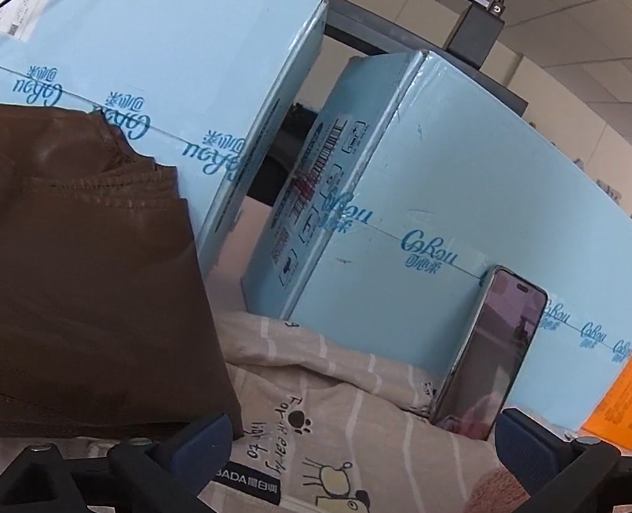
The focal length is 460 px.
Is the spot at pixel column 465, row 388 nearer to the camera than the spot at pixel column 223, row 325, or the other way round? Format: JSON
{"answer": "spot at pixel column 223, row 325"}
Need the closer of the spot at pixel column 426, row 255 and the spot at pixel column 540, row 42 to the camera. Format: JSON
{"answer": "spot at pixel column 426, row 255"}
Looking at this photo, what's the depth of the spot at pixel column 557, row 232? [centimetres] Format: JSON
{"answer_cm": 38.2}
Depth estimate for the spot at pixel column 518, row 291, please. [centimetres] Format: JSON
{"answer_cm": 37.5}
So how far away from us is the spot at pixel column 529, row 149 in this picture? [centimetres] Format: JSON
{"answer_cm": 34.6}
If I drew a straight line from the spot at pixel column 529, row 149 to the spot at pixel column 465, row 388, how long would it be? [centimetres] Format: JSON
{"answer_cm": 21.3}
